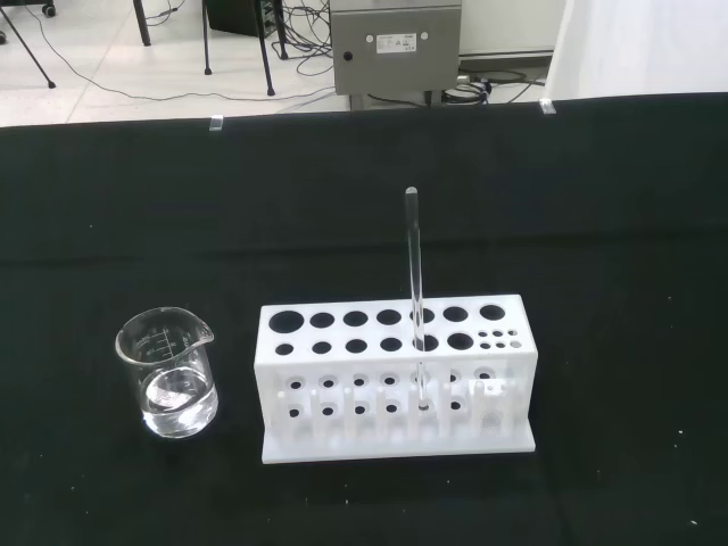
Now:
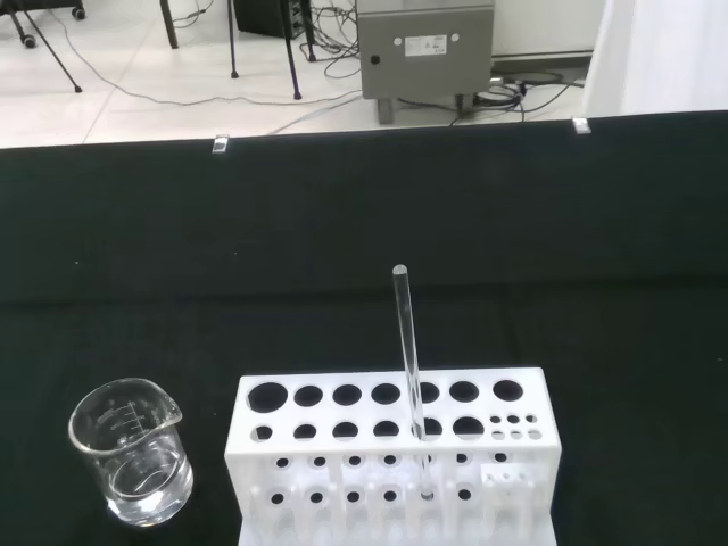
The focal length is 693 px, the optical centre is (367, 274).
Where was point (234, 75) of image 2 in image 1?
[208, 72]
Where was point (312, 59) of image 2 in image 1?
[284, 57]
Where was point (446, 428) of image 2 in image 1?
[441, 342]
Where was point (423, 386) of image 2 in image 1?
[422, 309]
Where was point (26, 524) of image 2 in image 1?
[69, 441]
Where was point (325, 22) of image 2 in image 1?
[297, 21]
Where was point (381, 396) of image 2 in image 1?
[385, 319]
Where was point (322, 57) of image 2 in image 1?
[294, 55]
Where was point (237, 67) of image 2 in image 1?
[210, 64]
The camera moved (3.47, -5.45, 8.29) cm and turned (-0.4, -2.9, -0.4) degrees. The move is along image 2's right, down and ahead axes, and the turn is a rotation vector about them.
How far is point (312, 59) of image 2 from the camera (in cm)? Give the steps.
In image 1: (284, 57)
Lens distortion: small
With the camera's turn undone = (284, 57) rotated by (0.4, 2.9, 0.4) degrees = (321, 52)
Shift in x = 321 - 312 = 9 px, too small to triangulate
Depth ~ 298.4 cm
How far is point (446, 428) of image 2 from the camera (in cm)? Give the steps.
In image 1: (441, 342)
Lens distortion: small
With the camera's turn undone = (441, 342) rotated by (0.4, 2.9, 0.4) degrees = (476, 338)
Shift in y = 338 - 428 = -90 px
Pixels from centre = 338 - 274 = 64 px
Depth = (focal length * move down - pixels from centre * move ahead) / shift = (693 * (-5.45) - 64 * 8.29) / (-90) = (-3776.85 - 530.56) / (-90) = -4307.41 / (-90) = 47.9 cm
